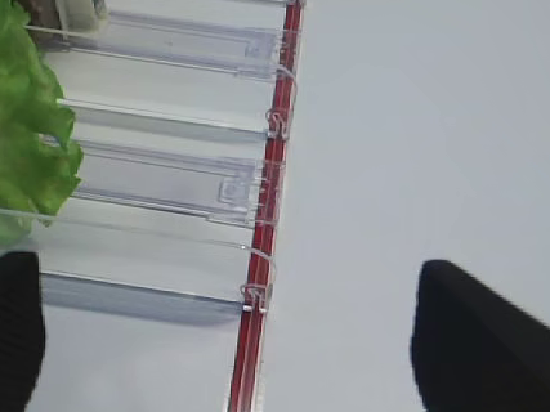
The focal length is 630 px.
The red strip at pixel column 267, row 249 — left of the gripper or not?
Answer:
No
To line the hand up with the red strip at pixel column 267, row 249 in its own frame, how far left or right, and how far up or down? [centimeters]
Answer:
Right 1.6 cm; down 9.1 cm
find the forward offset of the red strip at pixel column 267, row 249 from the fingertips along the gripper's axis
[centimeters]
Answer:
17.2 cm
